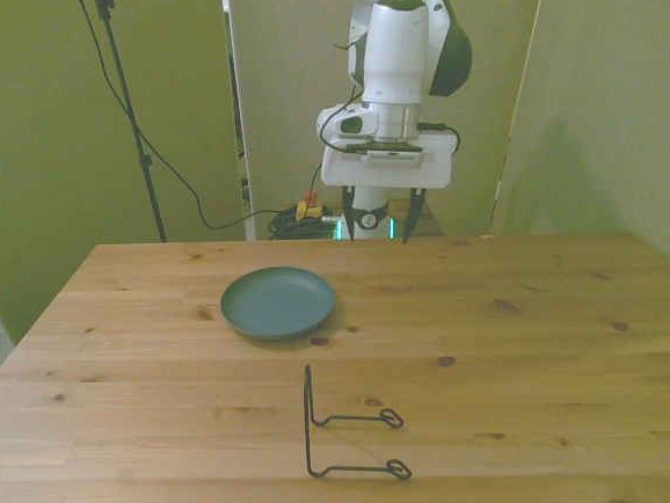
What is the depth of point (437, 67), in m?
0.682
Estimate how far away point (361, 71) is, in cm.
67.5
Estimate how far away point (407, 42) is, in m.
0.595
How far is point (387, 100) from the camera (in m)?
0.630
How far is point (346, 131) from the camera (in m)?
0.660
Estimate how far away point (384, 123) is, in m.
0.643
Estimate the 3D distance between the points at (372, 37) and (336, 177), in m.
0.198
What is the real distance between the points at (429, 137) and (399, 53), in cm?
13.5
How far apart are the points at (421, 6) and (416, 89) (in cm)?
10.2
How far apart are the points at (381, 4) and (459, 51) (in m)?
0.147
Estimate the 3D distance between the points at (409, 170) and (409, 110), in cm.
9.3
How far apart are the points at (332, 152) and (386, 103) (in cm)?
10.4
